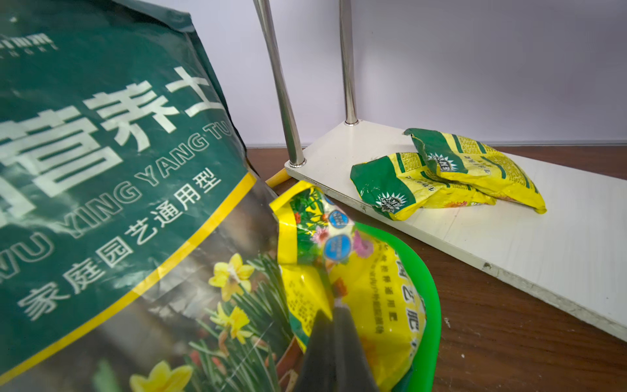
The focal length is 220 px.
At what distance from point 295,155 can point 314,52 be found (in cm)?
19.2

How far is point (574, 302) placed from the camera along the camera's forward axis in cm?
17.8

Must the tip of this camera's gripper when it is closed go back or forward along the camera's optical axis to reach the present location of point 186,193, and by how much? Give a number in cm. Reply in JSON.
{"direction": "forward", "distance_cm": 3.8}

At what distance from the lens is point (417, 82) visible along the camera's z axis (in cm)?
43.1

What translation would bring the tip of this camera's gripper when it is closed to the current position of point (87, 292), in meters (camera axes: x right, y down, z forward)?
(-0.113, -0.008, 0.010)

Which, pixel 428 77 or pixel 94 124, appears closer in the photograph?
pixel 94 124

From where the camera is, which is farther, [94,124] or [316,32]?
[316,32]

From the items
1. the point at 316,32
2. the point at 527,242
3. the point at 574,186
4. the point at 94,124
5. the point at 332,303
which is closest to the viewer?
the point at 332,303

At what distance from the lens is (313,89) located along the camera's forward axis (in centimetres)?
45.1

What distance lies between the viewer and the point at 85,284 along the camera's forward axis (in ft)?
0.347

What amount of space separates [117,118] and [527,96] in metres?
0.581

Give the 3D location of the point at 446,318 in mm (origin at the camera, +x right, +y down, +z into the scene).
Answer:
(141, 126, 245)

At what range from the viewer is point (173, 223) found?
127 mm

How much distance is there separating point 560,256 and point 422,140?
0.167 meters

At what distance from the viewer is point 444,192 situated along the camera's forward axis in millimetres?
252

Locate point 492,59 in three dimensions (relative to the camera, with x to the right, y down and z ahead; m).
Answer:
(0.300, -0.222, 0.381)

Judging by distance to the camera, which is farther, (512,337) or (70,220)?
(512,337)

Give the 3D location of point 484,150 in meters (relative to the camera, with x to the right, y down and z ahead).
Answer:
(0.200, -0.052, 0.266)

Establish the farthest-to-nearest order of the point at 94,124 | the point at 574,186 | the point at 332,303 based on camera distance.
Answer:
the point at 574,186, the point at 94,124, the point at 332,303

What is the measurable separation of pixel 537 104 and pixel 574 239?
311 mm

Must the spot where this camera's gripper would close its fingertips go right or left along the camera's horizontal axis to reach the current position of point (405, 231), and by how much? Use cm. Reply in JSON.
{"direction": "right", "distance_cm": 10.3}

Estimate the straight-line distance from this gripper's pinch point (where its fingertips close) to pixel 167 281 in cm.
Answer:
8.9

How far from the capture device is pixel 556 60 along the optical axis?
0.361 m

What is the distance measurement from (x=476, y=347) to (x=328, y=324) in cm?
23.4

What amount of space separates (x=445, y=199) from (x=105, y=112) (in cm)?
30.4

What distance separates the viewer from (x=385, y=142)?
1.301ft

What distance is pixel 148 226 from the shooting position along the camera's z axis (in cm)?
12.2
